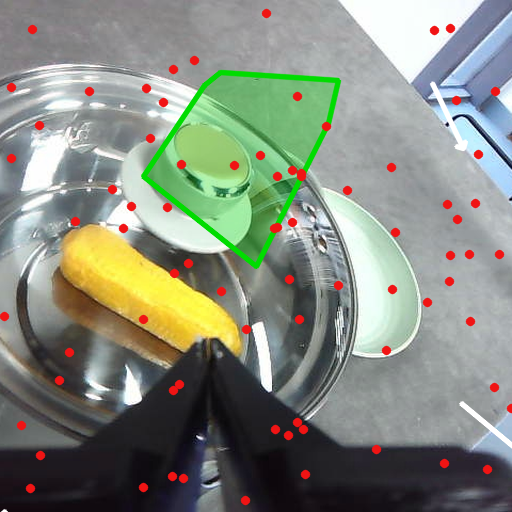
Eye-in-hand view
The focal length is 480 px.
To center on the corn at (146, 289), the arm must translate left.
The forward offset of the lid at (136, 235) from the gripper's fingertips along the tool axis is 205 mm.
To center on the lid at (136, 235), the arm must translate left.
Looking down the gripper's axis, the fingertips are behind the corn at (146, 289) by 162 mm.
